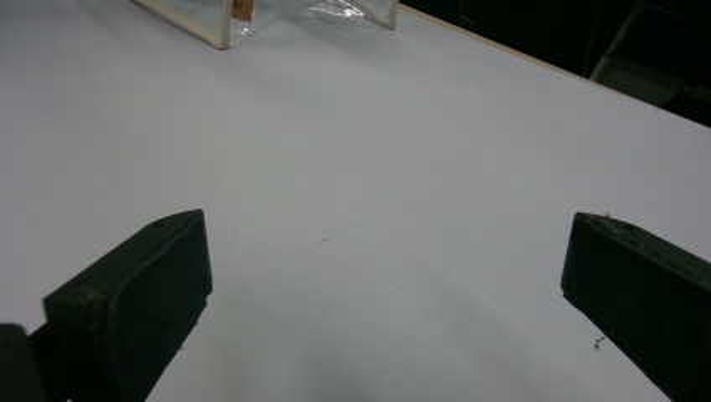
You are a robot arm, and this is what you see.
- more remote of point [29, 124] and point [349, 293]: point [29, 124]
- distance from camera to point [388, 87]: 12.7in
- closer one (point [121, 146], point [363, 64]): point [121, 146]
- point [108, 108] camera range: 9.3in
- point [42, 211] depth (from camera): 6.6in
